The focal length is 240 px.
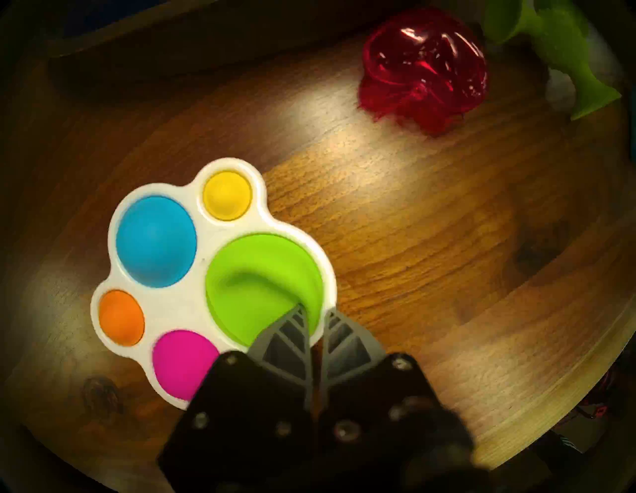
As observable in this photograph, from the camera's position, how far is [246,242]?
11.8 cm

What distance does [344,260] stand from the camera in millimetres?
127

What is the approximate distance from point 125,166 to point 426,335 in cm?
20.2

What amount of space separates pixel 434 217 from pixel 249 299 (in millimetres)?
104

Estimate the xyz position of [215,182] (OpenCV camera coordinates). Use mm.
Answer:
(-52, -34, 120)

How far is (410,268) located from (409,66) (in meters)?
0.099

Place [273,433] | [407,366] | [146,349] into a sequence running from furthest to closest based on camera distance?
1. [146,349]
2. [407,366]
3. [273,433]

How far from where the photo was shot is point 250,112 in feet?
0.414

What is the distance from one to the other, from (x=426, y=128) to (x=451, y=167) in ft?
0.081

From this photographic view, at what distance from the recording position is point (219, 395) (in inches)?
2.48

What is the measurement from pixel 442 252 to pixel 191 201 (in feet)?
0.441

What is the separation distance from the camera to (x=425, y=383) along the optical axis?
67 mm

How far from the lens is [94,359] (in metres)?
0.134

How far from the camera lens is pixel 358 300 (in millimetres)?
128

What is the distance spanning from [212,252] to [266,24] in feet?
0.378

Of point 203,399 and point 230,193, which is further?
point 230,193

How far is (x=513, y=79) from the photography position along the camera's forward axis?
120 mm

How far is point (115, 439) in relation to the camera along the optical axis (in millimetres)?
137

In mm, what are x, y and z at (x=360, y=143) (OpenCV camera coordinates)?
(23, -55, 125)

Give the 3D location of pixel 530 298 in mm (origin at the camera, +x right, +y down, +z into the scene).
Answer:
(126, 30, 124)

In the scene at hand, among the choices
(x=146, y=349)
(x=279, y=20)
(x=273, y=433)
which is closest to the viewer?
(x=273, y=433)

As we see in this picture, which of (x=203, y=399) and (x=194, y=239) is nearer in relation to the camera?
(x=203, y=399)

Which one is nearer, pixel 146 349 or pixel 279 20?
pixel 279 20
